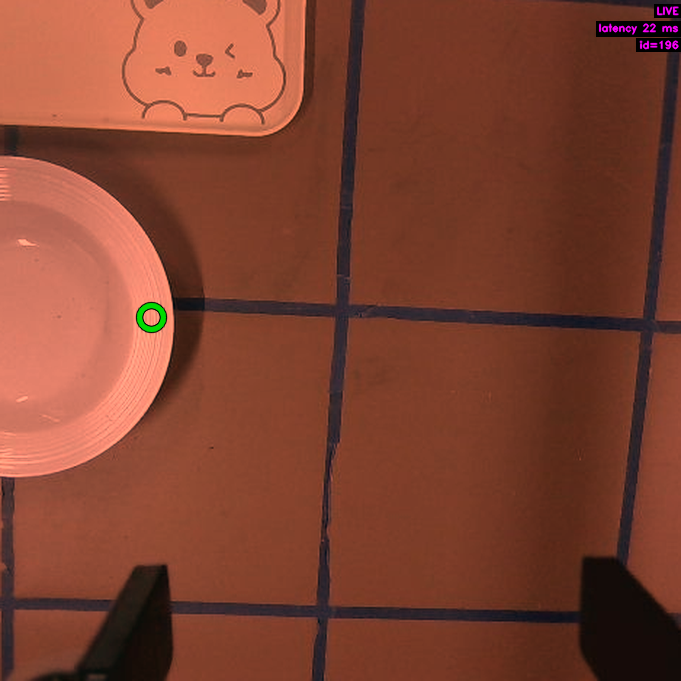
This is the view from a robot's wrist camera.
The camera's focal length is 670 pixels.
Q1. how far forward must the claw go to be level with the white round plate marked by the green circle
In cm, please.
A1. 31.6 centimeters.

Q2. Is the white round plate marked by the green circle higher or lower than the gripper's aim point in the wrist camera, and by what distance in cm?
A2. Up by 4.0 centimeters.

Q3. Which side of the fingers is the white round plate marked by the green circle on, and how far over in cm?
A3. Left by 13.2 centimeters.

